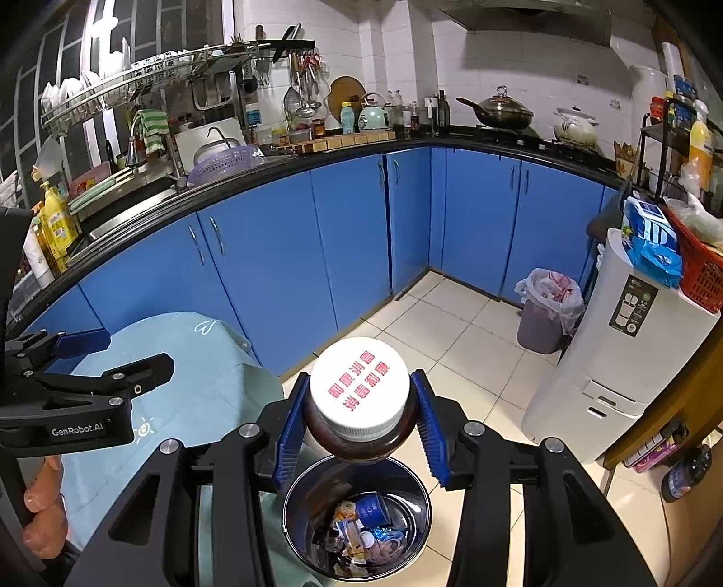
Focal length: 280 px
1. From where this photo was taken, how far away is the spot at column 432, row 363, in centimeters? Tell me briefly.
110.6 centimetres or so.
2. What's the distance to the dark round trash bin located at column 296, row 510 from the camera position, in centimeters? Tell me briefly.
That's 36.5 centimetres.
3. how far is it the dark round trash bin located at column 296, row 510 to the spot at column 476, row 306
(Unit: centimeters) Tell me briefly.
About 125.8 centimetres, straight-line.
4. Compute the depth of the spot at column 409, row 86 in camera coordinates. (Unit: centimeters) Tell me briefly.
Depth: 124.9 centimetres.
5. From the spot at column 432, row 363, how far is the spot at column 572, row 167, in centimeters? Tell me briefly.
Estimated: 101.1 centimetres.
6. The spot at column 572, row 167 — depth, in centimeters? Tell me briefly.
Maybe 75.2 centimetres.
